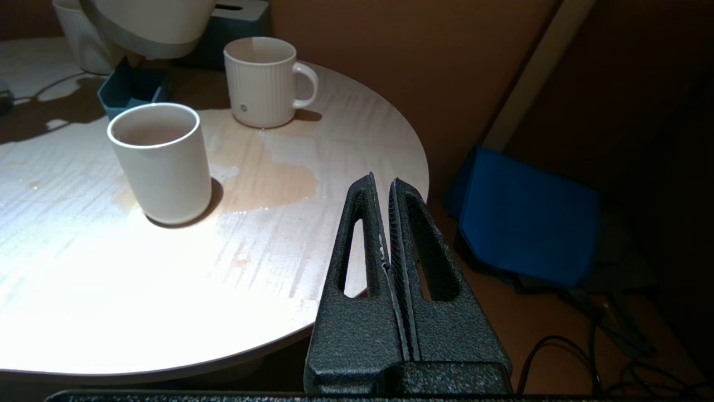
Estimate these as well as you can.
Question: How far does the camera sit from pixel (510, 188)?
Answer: Approximately 74.7 centimetres.

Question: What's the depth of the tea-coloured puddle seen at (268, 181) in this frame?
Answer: Approximately 43.5 centimetres.

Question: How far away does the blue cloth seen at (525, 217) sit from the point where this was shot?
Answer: Approximately 73.1 centimetres.

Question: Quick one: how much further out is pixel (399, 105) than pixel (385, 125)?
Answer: Approximately 25.4 centimetres.

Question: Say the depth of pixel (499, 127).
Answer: Approximately 81.4 centimetres.

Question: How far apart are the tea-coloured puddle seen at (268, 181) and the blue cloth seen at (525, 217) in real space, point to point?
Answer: Approximately 54.6 centimetres.

